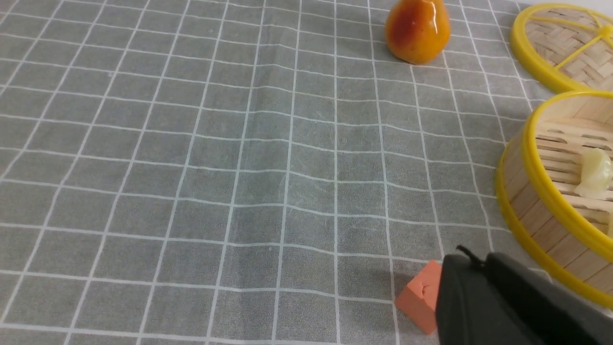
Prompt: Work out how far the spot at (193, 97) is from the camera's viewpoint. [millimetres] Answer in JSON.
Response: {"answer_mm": 466}

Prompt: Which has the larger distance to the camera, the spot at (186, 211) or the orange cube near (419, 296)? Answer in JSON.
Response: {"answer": "spot at (186, 211)"}

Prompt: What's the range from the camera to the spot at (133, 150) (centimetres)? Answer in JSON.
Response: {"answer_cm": 41.1}

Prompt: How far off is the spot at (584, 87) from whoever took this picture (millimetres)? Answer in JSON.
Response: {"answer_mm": 525}

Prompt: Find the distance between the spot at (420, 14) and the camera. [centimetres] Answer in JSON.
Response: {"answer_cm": 49.4}

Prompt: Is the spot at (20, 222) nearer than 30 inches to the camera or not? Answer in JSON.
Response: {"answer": true}

